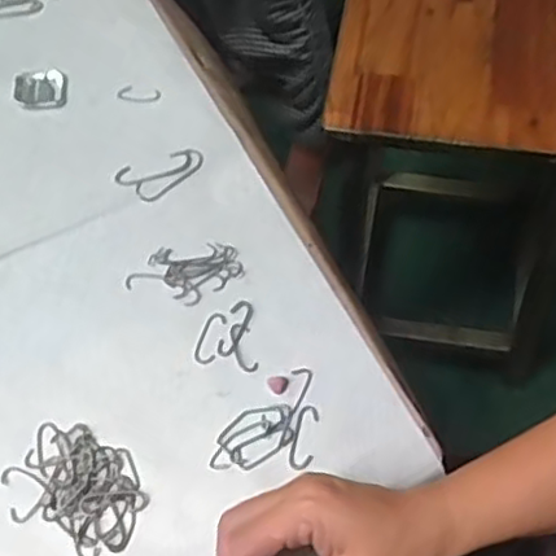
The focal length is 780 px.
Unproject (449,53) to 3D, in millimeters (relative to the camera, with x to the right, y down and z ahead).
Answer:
(177, -231, 800)

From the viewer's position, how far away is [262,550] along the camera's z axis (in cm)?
37.3

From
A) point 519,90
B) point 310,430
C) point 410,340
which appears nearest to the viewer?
point 310,430

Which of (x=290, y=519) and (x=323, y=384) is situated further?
(x=323, y=384)

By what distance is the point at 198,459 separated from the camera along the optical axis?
1.502 ft

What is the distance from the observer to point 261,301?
0.501 meters

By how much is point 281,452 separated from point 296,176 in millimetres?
985

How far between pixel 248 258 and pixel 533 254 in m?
0.790

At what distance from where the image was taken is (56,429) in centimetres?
47.5

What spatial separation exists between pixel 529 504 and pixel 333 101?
49.3 cm

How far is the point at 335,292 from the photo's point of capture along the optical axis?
49.6cm

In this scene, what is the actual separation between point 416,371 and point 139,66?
826 millimetres

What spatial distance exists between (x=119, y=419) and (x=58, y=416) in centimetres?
3.6

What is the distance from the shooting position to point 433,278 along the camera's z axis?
155.7 cm

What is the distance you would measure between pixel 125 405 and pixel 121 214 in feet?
0.444

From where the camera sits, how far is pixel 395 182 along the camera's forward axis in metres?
1.350

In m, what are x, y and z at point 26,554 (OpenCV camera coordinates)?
(-0.137, 0.153, 0.443)

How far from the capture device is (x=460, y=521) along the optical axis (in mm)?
383

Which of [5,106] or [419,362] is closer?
[5,106]

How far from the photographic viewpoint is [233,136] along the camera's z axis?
55.8cm

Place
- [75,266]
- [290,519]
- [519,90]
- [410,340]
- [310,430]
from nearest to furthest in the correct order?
[290,519], [310,430], [75,266], [519,90], [410,340]

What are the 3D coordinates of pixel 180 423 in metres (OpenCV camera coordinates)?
(-0.057, 0.086, 0.469)

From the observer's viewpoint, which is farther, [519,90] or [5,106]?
[519,90]
